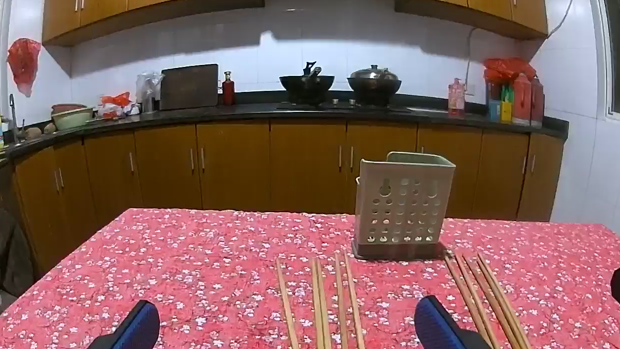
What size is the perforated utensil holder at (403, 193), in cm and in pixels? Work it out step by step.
Real size ~ 15.8 cm
Opposite edges: (401, 260), (407, 152)
Apparent size = sqrt((407 - 401)**2 + (260 - 152)**2) = 108 px
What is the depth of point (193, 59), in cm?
187.0
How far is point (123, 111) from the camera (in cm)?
188.8
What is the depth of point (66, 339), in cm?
25.1
